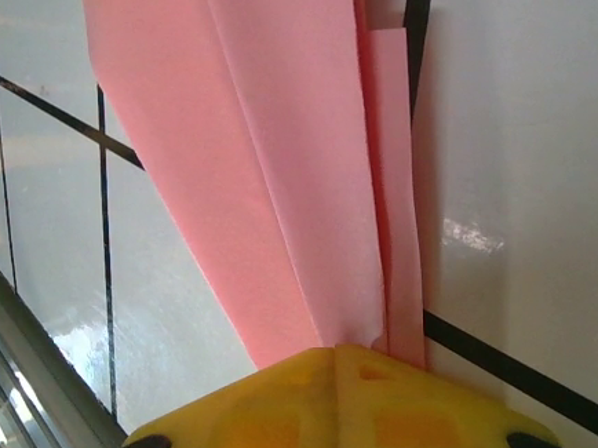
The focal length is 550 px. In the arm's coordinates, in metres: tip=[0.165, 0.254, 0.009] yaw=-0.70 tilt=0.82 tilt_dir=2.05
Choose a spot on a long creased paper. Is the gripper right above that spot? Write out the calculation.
Long creased paper: at (228, 88)
Going straight down, the gripper lands at: (348, 370)
Offset right in the image ≈ -0.027 m
Offset up in the image ≈ 0.049 m
Image right, in the arm's axes = (cos(yaw), sin(yaw)) = (cos(-0.70), sin(-0.70)) = (0.765, -0.644)
Image up, in the arm's axes = (-sin(yaw), cos(yaw)) = (0.644, 0.765)
Move = offset right × image right + offset up × image up = -0.027 × (0.765, -0.644) + 0.049 × (0.644, 0.765) = (0.011, 0.055) m
New position = tip + move = (0.165, 0.254) + (0.011, 0.055) = (0.176, 0.309) m
Distance to move = √(0.011² + 0.055²) = 0.056 m
Lined up (within 0.02 m)? 0.056 ≥ 0.02, so no
